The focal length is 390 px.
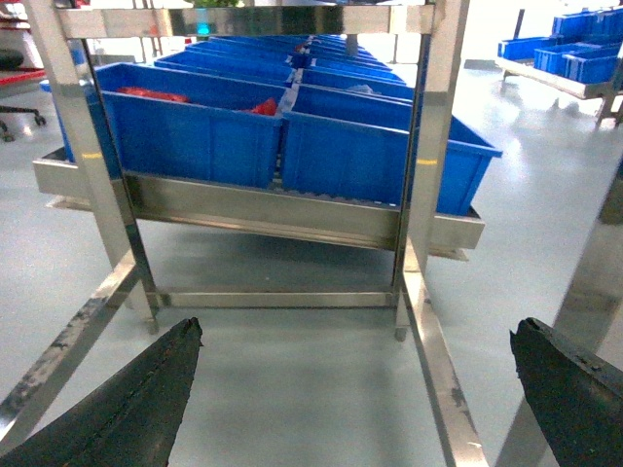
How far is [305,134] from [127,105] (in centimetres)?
36.6

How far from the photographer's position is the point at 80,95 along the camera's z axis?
62.6 cm

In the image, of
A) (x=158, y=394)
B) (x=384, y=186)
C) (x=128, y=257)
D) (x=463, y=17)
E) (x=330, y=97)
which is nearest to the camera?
(x=158, y=394)

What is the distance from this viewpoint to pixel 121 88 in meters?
1.024

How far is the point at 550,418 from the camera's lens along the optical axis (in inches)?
3.33

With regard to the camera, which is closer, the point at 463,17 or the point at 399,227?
the point at 463,17

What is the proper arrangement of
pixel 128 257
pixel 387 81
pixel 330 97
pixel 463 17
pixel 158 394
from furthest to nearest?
pixel 387 81
pixel 330 97
pixel 128 257
pixel 463 17
pixel 158 394

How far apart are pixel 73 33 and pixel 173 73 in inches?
20.04

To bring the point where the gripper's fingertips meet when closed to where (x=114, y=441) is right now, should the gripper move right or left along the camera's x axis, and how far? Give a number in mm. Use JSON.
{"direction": "left", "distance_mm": 46}

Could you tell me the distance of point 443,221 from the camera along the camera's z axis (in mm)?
860

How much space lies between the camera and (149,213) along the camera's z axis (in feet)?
2.816

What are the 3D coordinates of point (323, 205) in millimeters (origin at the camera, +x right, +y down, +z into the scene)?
(11, -80, 845)

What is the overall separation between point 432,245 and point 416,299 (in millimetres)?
226

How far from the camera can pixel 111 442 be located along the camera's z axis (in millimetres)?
70

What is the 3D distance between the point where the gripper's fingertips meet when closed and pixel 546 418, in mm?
47

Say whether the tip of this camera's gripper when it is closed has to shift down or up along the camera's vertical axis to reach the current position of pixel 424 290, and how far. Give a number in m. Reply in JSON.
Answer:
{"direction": "down", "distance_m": 0.067}

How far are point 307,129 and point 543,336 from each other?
0.776 meters

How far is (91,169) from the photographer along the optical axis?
2.266 feet

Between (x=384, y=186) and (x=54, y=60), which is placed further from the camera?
(x=384, y=186)

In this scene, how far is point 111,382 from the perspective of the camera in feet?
0.256

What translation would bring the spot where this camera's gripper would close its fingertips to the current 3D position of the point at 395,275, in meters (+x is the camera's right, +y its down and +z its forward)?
(0.167, 0.053, 0.788)

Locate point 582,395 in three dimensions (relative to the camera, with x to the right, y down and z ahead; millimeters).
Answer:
(50, 29, 74)

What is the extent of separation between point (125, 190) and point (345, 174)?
1.492 feet

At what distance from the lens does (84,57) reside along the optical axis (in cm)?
62.6

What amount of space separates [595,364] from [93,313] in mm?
742

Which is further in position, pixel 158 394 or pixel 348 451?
pixel 348 451

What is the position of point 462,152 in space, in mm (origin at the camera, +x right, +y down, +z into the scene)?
(309, -194, 831)
